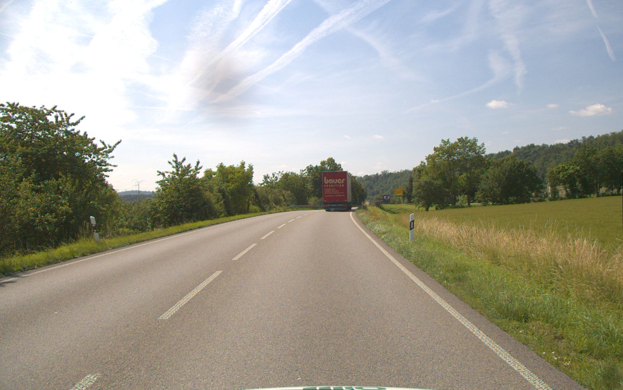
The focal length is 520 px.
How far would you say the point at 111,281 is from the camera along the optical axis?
30.2 feet

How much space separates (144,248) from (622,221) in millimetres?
22462

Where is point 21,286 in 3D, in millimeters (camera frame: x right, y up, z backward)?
(-5024, -1539, -8931)

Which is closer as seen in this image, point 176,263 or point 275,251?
point 176,263

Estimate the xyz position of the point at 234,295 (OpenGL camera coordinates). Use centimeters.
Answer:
(-123, -148, -782)

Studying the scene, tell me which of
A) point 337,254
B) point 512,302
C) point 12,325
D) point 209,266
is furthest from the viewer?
point 337,254

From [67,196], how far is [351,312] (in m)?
24.4

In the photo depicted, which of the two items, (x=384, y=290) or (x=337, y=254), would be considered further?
(x=337, y=254)

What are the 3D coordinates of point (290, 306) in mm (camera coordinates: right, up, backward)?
(-363, -1525, -7313)

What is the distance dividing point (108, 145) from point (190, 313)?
30101mm

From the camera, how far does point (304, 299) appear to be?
7737 mm

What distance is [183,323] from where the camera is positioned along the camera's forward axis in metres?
6.23

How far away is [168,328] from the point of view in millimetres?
5969

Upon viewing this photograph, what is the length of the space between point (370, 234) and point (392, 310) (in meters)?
13.3

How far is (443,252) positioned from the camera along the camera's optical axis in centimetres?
1219

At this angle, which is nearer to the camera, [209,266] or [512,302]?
[512,302]

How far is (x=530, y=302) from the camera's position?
22.4ft

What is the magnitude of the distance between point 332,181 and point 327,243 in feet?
121

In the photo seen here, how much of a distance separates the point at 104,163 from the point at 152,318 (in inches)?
1195

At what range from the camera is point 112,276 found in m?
9.97

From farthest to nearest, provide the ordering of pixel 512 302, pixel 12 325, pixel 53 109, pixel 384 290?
pixel 53 109 → pixel 384 290 → pixel 512 302 → pixel 12 325

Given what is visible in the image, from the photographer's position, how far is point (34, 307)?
7.17m

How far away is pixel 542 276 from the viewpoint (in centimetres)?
974
